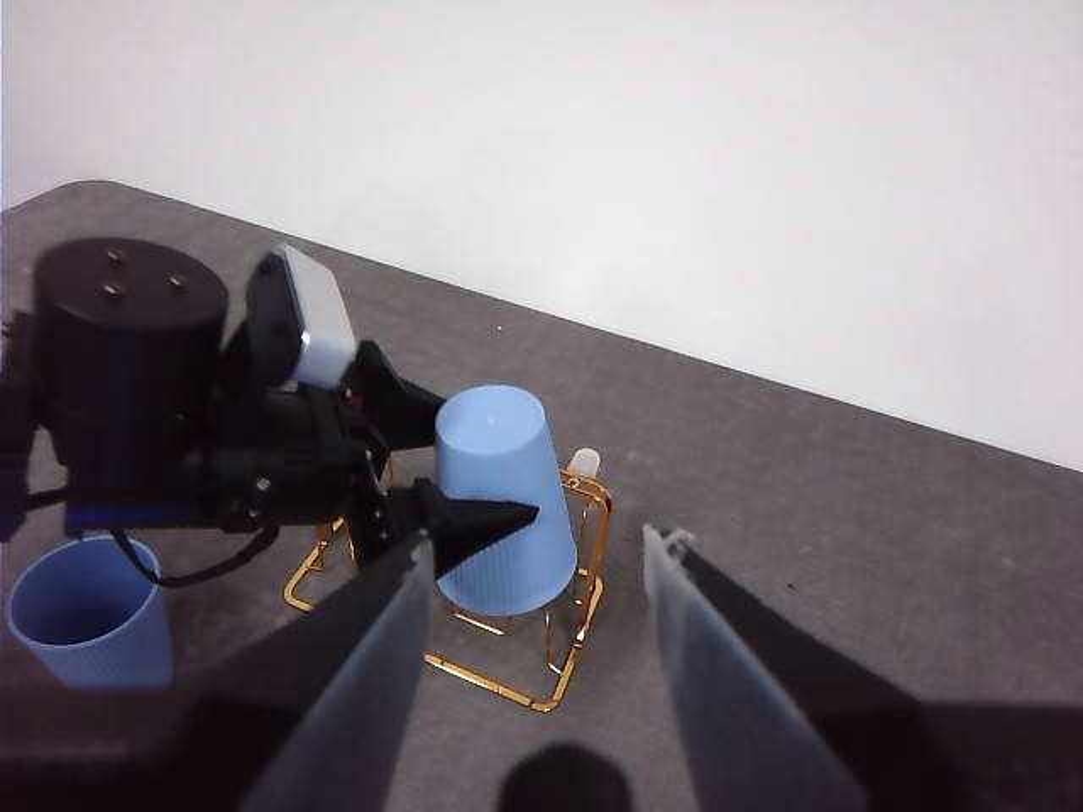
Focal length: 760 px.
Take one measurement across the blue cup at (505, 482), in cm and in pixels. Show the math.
True size: about 12.3 cm
Edge pixels: (504, 386), (508, 614)
Size in pixels = sqrt((508 - 504)^2 + (614 - 386)^2) = 228 px
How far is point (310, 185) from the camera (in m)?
0.929
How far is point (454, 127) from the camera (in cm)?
82.3
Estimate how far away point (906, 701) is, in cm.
7.9
